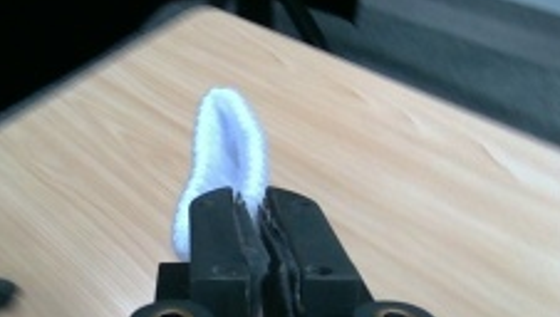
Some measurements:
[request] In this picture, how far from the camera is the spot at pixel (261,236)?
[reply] 0.096 m.
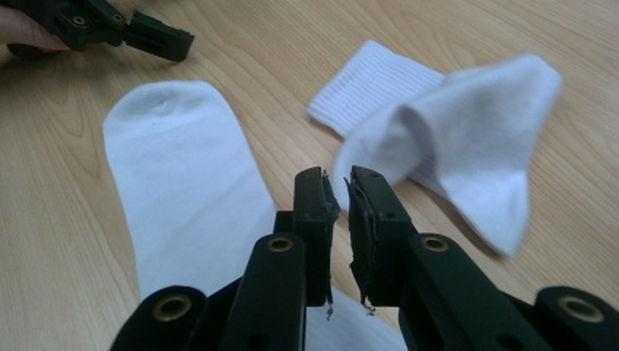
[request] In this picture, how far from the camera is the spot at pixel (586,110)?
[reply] 0.176 m.
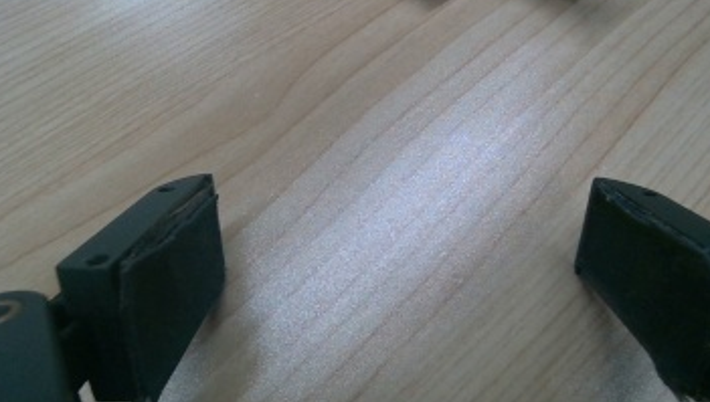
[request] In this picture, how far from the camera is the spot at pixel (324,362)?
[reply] 0.093 m.
